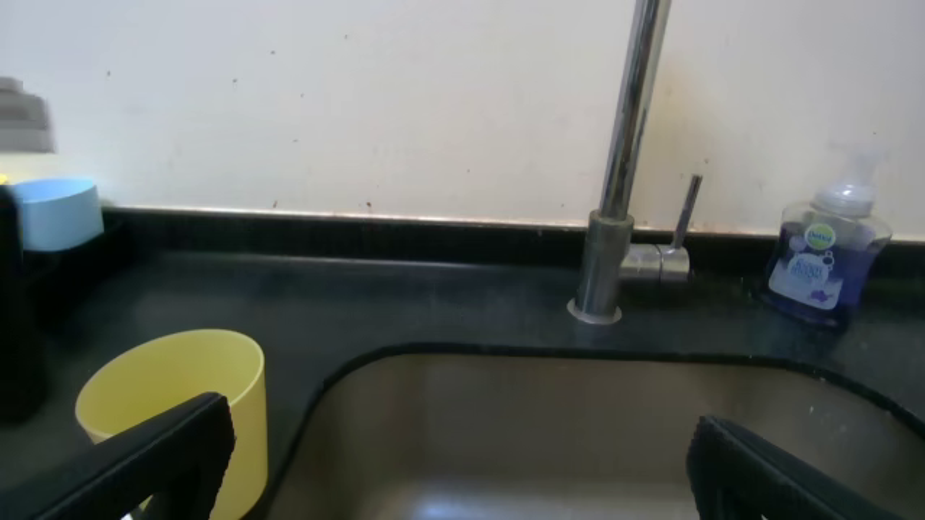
(1) Given that the soap bottle located at 821,260 won't move, must the faucet located at 623,174 go left or right to reach it?
Solution: right
(2) On screen, relative to the faucet located at 623,174, is the soap bottle located at 821,260 up or down?
Solution: down
